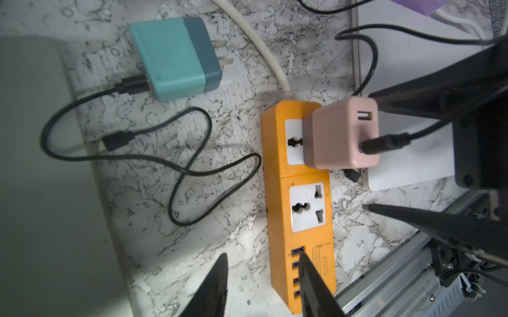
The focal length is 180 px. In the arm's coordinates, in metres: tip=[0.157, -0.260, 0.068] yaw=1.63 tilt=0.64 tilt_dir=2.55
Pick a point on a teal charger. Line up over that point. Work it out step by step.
Teal charger: at (175, 57)
Spot straight below the gripper: (232, 228)
Gap right in the image ≈ -0.043 m
Gap up in the image ≈ 0.111 m
Image right, in the arm's axes = (cos(yaw), sin(yaw)) = (cos(1.63), sin(1.63)) = (-0.059, 0.998)
Image up, in the arm's axes = (-sin(yaw), cos(yaw)) = (-0.998, -0.059)
Move = gap right × image right + gap up × image up = -0.043 × (-0.059, 0.998) + 0.111 × (-0.998, -0.059) = (-0.108, -0.049) m
New position = tip + move = (0.157, -0.260) + (-0.108, -0.049) = (0.049, -0.309) m
Distance to move = √((-0.108)² + (-0.049)²) = 0.119 m
Lined up already (within 0.02 m)? 0.119 ≥ 0.02, so no
